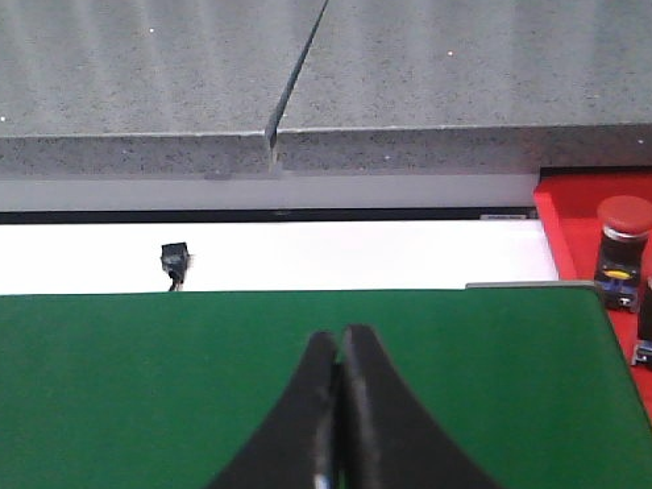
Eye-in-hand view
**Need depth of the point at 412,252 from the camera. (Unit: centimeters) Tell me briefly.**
Estimated at 53.3 cm.

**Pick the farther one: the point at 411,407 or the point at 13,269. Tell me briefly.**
The point at 13,269, by depth.

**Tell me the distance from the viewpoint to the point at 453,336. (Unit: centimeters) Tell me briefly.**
Roughly 36.0 cm from the viewpoint.

